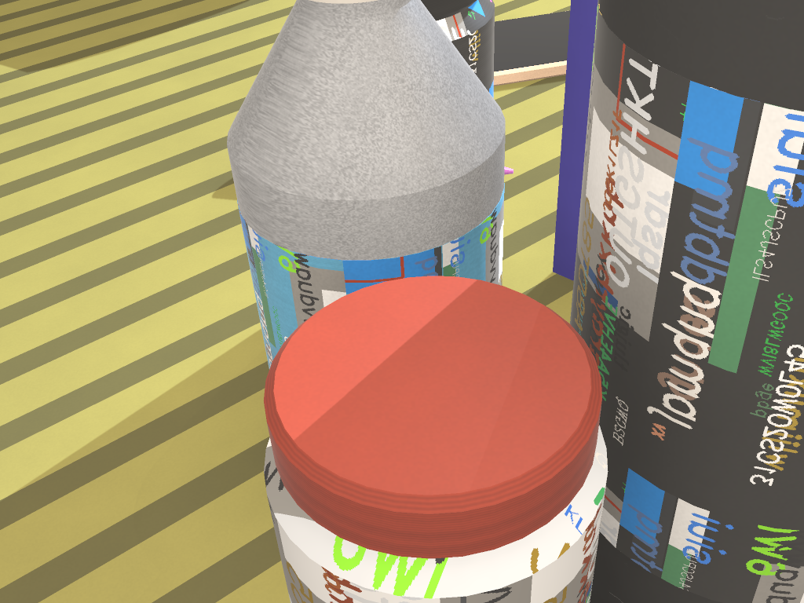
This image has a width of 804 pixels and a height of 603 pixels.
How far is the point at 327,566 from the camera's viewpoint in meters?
0.151

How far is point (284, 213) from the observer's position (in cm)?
20.4

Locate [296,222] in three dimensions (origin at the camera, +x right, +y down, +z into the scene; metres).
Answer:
(-0.024, -0.018, 0.204)

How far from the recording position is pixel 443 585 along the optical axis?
0.478 ft

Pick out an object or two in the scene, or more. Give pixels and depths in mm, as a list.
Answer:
- jar [436, 448]: 144 mm

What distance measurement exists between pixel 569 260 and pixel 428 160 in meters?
0.162

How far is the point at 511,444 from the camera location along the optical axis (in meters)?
0.144

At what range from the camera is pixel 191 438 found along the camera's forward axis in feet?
0.974

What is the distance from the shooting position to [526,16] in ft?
1.846

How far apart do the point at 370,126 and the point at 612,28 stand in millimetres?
60

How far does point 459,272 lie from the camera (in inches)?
8.55

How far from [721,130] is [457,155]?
7.4cm

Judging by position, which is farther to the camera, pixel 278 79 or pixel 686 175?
pixel 278 79

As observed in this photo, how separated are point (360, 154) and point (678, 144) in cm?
7.4

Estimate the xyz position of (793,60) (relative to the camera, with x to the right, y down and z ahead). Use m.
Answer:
(0.054, -0.033, 0.124)

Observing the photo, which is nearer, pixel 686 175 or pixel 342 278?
pixel 686 175

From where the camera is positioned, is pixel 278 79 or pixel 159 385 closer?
pixel 278 79

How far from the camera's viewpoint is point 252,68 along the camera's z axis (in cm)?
52.1
